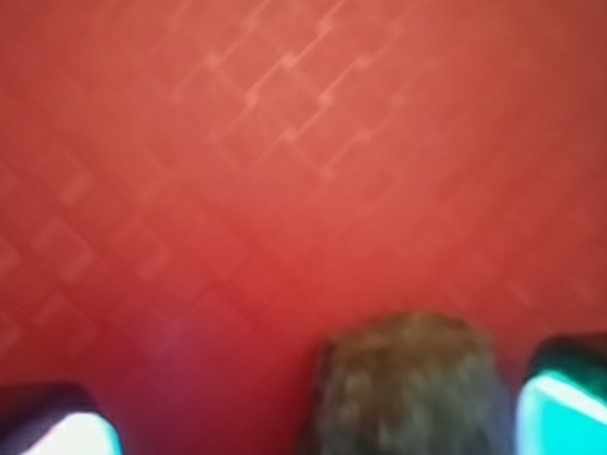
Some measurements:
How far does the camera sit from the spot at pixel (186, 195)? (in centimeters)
9 cm
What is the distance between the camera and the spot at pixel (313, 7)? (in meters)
0.09 m
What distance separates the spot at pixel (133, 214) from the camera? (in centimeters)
9 cm
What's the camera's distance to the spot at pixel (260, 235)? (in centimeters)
9 cm
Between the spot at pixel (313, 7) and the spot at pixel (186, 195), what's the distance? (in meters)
0.04 m
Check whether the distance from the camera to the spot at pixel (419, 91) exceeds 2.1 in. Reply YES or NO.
YES
